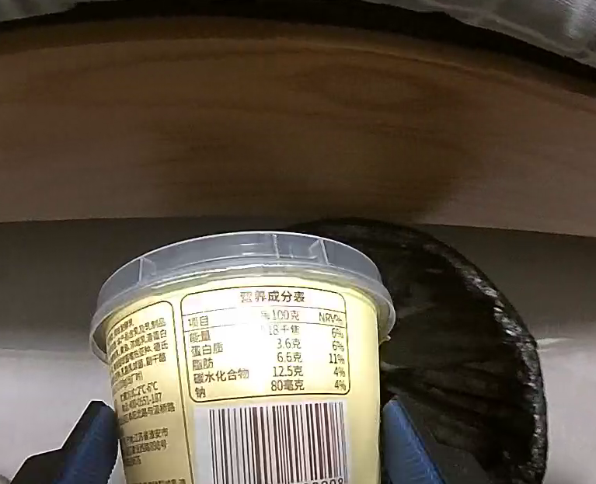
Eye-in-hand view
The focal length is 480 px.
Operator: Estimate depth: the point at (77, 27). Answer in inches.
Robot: roughly 5.7in
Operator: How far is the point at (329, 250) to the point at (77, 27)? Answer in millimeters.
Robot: roughly 120mm
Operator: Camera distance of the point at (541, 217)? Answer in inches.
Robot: roughly 12.9in
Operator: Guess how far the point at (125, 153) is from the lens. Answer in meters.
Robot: roughly 0.224m
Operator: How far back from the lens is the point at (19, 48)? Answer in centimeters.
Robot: roughly 14.2cm
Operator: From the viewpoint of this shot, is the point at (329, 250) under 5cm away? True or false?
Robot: false
